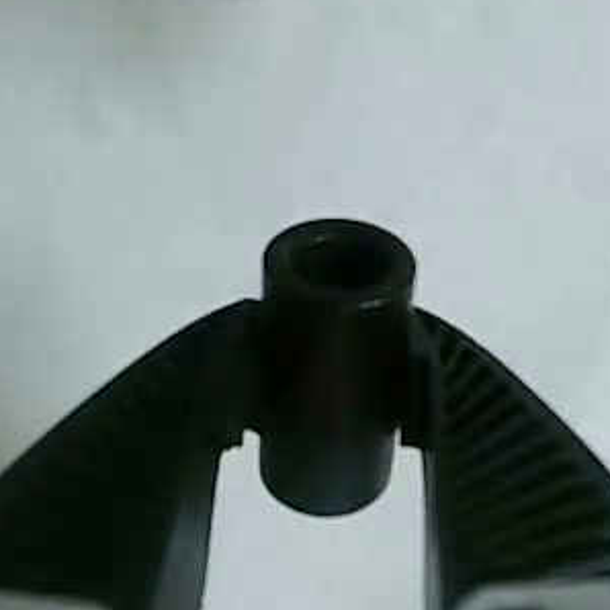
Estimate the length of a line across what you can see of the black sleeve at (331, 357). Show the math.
Real size ≈ 4.3 cm
Edge pixels: (326, 517), (337, 220)
Apparent size = √((337 - 326)² + (517 - 220)²) = 297 px
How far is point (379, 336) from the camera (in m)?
0.121
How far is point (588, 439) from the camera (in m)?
0.221
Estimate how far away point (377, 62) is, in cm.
20.0
